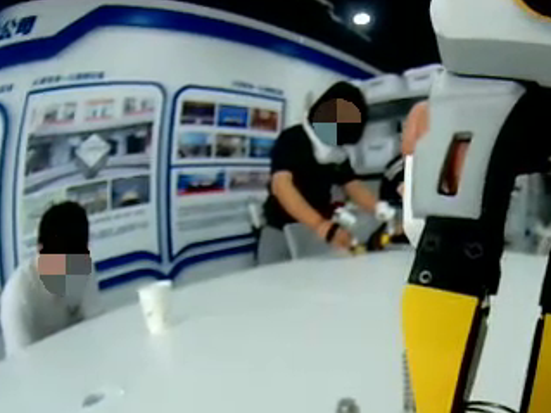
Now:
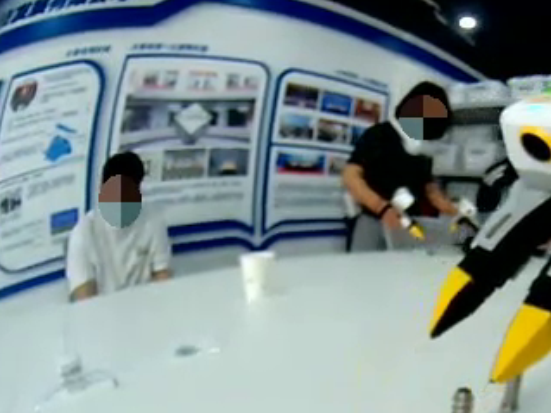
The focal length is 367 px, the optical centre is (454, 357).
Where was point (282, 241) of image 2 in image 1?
[190, 265]
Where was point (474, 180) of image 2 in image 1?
[376, 176]
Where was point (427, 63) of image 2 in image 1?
[322, 64]
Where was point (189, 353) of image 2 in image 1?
[96, 402]
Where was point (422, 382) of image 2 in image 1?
[320, 395]
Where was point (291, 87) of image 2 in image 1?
[187, 105]
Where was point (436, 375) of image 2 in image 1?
[335, 385]
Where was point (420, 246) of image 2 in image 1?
[325, 250]
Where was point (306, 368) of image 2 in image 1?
[204, 400]
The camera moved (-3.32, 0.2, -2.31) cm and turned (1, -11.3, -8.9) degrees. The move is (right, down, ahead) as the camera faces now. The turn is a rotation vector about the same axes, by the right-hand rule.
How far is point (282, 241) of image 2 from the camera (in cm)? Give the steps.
Match in image 1: (190, 265)
Lens distortion: too large to triangulate
Depth ~ 210.0 cm
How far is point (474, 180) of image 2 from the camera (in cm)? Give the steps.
Match in image 1: (376, 176)
Lens distortion: too large to triangulate
Depth ~ 263.9 cm
